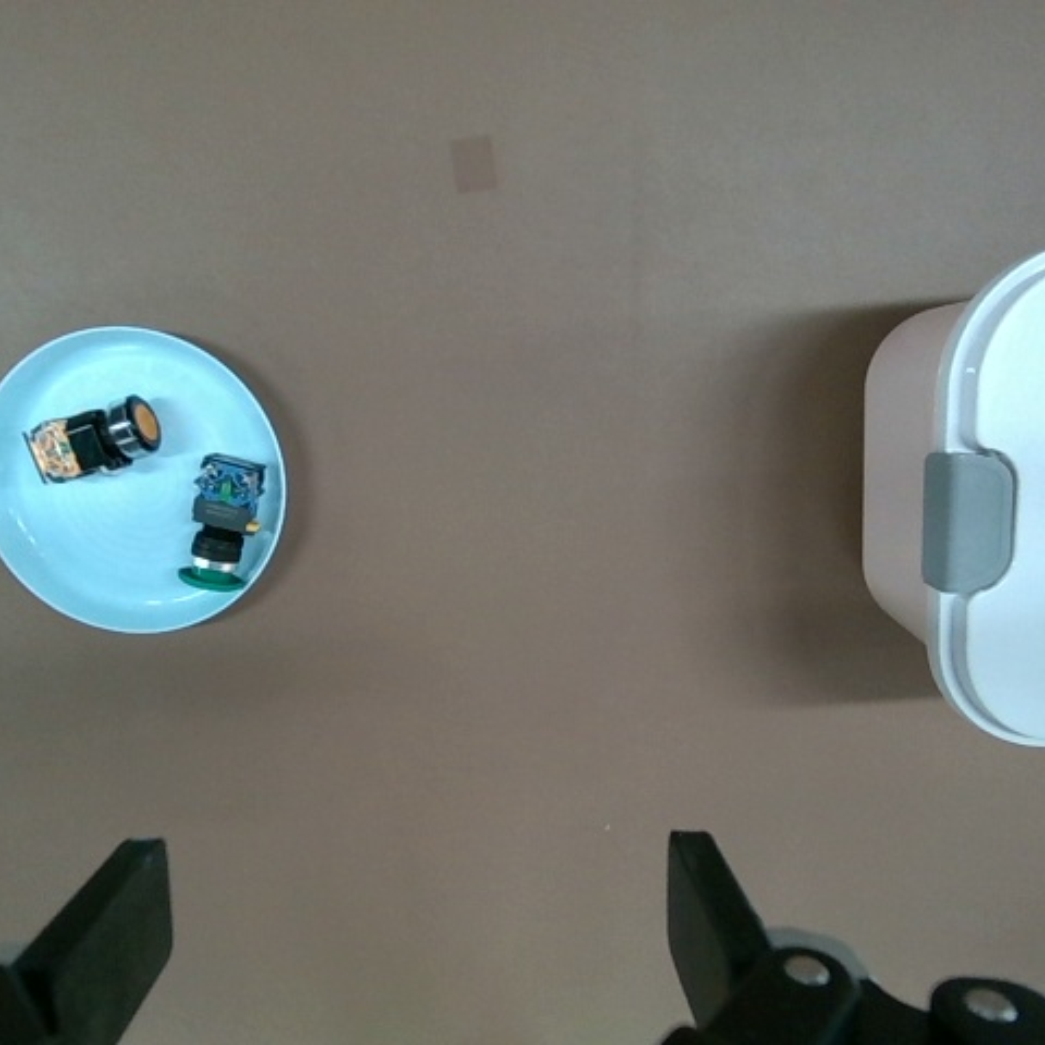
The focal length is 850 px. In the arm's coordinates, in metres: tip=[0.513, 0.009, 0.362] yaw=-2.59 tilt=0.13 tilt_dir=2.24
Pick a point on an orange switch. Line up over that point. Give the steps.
Orange switch: at (101, 438)
Going straight down, the gripper lands at: (450, 503)
Gap right in the picture ~ -0.203 m
Gap up in the picture ~ 0.048 m
Picture right, in the arm's axes = (cos(yaw), sin(yaw)) = (cos(-2.59), sin(-2.59)) = (-0.852, -0.524)
Picture up, in the arm's axes = (-sin(yaw), cos(yaw)) = (0.524, -0.852)
Move = gap right * picture right + gap up * picture up = -0.203 * (-0.852, -0.524) + 0.048 * (0.524, -0.852) = (0.198, 0.065) m
Target = tip + move = (0.513, 0.009) + (0.198, 0.065) = (0.711, 0.074) m
Distance to move = sqrt(0.198**2 + 0.065**2) = 0.208 m
Lined up before the move (within 0.02 m)? 0.208 >= 0.02, so no
